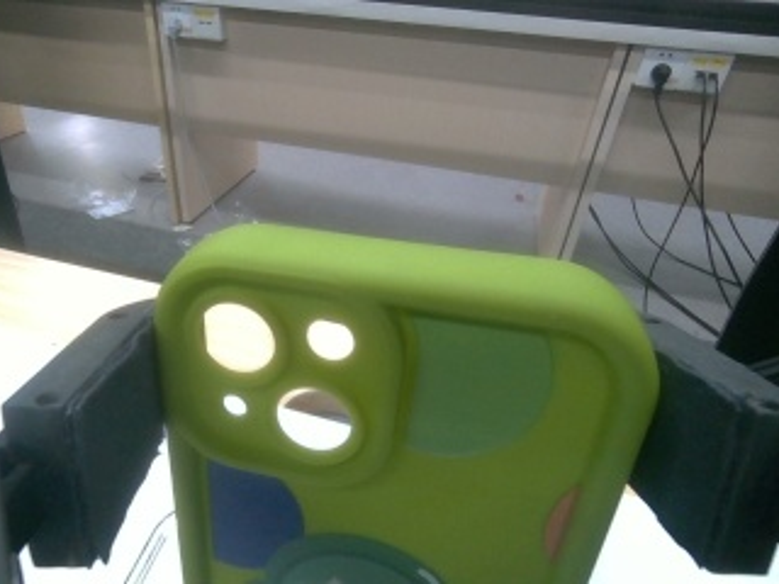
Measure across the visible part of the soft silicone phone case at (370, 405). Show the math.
Physical span ≈ 7.7 cm
Edges: (166, 405), (653, 405)
Apparent span = 653 - 166 = 487 px
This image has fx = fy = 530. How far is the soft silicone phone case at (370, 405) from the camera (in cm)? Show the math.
Depth = focal length × physical span / apparent span = 530 × 7.7 / 487 = 8.4 cm
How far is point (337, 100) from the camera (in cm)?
140.4
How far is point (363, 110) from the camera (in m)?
1.399
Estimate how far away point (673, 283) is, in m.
1.469
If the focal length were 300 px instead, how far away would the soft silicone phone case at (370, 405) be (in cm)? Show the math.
Depth = focal length × physical span / apparent span = 300 × 7.7 / 487 = 4.7 cm
